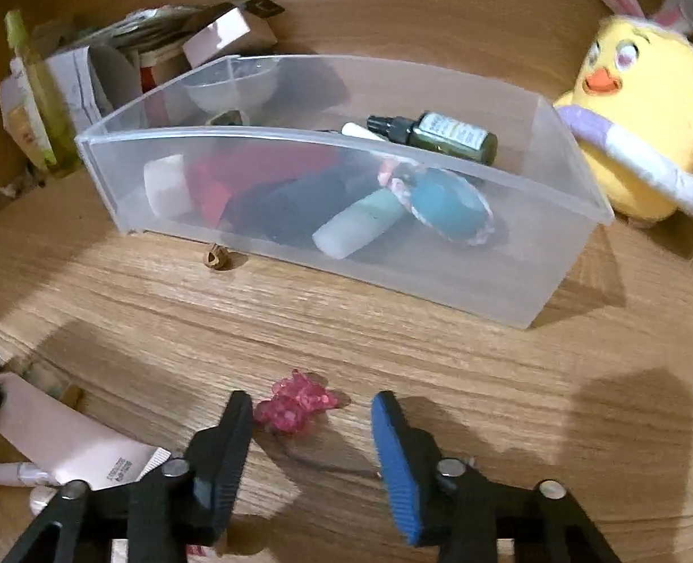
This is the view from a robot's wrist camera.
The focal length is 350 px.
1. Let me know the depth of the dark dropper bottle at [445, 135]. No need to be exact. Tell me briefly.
Looks like 207 millimetres.
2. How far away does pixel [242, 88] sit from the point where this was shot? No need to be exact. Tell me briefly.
264 millimetres from the camera.
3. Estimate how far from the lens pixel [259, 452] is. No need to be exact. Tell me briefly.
Around 113 millimetres.
